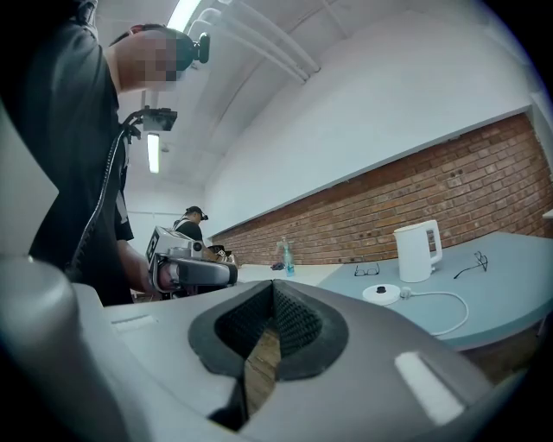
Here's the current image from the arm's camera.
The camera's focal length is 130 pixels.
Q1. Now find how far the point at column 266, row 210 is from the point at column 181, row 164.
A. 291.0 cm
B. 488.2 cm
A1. A. 291.0 cm

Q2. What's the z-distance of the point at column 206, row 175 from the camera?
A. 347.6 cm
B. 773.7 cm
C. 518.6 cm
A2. A. 347.6 cm

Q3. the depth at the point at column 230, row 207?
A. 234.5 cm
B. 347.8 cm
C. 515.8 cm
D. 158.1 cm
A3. A. 234.5 cm

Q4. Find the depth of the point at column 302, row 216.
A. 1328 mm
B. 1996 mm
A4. A. 1328 mm

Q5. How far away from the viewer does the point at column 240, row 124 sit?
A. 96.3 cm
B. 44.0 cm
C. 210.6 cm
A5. C. 210.6 cm

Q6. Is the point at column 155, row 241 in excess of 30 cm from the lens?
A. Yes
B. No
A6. B. No

